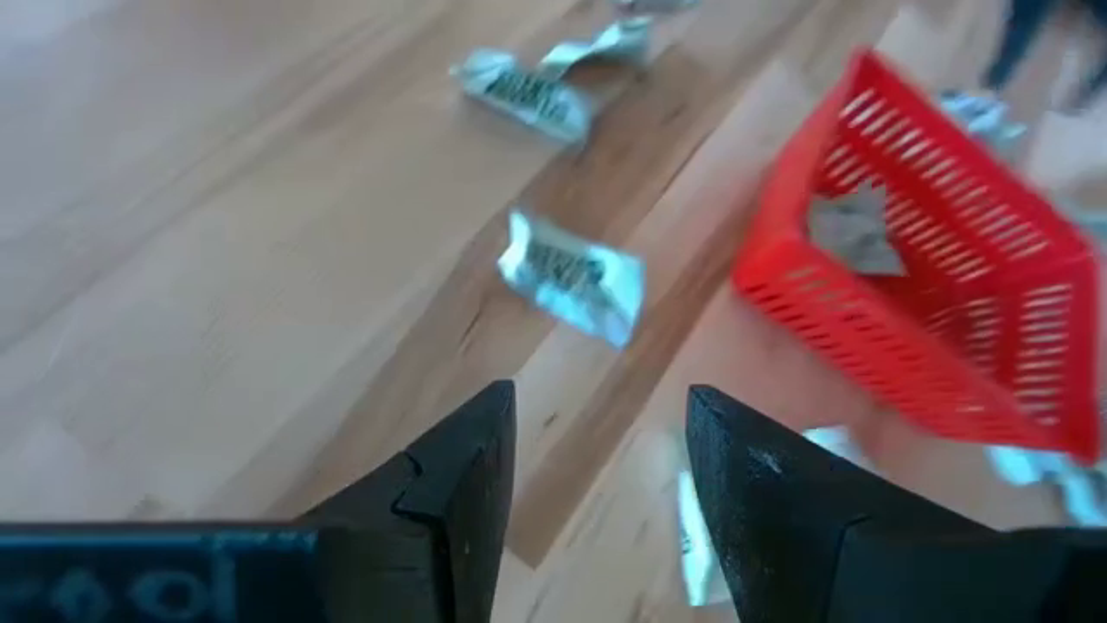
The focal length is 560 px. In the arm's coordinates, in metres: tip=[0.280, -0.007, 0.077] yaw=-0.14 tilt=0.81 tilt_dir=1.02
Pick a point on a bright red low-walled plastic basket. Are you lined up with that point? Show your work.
Bright red low-walled plastic basket: pixel (936, 343)
Spot straight below the gripper: (492, 463)
Gap right in the image: about 0.142 m
Gap up in the image: about 0.039 m
Image right, in the arm's axes = (cos(yaw), sin(yaw)) = (cos(-0.14), sin(-0.14)) = (0.990, -0.140)
Image up, in the arm's axes = (-sin(yaw), cos(yaw)) = (0.140, 0.990)
Move = gap right * image right + gap up * image up = 0.142 * (0.990, -0.140) + 0.039 * (0.140, 0.990) = (0.146, 0.019) m
Target = tip + move = (0.280, -0.007) + (0.146, 0.019) = (0.426, 0.012) m
Distance to move = sqrt(0.146^2 + 0.019^2) = 0.147 m
Lined up (within 0.02 m)? 0.147 >= 0.02, so no
